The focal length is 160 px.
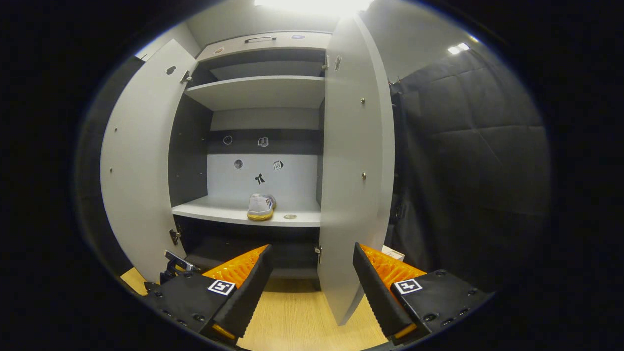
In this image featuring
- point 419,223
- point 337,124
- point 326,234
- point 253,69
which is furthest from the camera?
point 419,223

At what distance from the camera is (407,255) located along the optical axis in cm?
80.3

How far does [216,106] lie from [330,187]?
1.977ft

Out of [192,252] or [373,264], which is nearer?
[373,264]

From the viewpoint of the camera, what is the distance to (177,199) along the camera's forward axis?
14.82 inches

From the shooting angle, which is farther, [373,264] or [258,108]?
[258,108]

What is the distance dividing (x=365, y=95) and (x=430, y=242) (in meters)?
0.99

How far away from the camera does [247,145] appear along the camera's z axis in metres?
0.61

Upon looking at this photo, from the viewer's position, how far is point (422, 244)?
0.73m

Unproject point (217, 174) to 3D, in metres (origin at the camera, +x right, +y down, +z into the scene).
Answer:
(-0.408, -0.008, 0.598)

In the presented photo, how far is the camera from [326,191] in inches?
13.29

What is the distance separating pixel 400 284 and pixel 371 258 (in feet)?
0.16

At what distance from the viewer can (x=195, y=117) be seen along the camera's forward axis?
439 millimetres

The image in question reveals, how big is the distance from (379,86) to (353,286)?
262 mm

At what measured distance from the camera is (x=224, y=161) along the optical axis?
0.60 m

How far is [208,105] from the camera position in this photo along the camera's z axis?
484 millimetres

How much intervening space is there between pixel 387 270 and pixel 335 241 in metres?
0.17

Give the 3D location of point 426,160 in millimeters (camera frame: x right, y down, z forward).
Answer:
(681, -108, 770)

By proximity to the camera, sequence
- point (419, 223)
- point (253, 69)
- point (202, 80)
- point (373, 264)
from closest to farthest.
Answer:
1. point (373, 264)
2. point (202, 80)
3. point (253, 69)
4. point (419, 223)

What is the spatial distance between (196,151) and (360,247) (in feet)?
2.11

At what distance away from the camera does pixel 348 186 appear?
21.0 centimetres

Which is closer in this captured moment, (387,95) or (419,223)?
(387,95)

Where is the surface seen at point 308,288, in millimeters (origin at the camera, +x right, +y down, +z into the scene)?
(-14, 437, 414)
